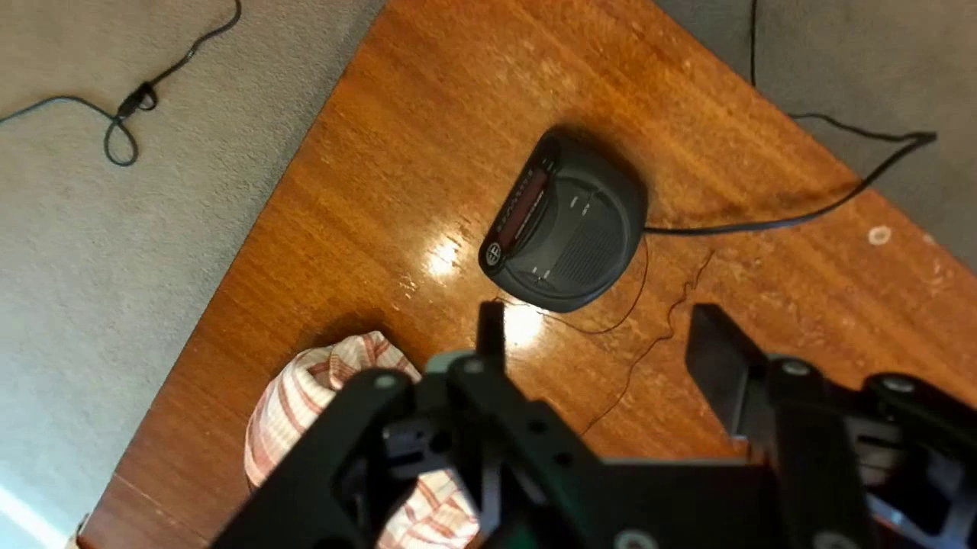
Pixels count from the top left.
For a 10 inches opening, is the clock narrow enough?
Yes

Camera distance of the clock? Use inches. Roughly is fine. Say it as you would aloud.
Seventeen inches

